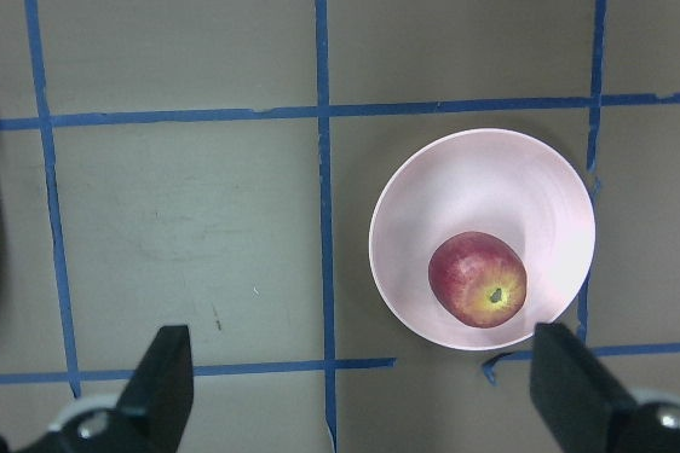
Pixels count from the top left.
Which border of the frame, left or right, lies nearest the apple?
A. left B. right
B. right
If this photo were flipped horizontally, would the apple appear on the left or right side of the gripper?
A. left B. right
A. left
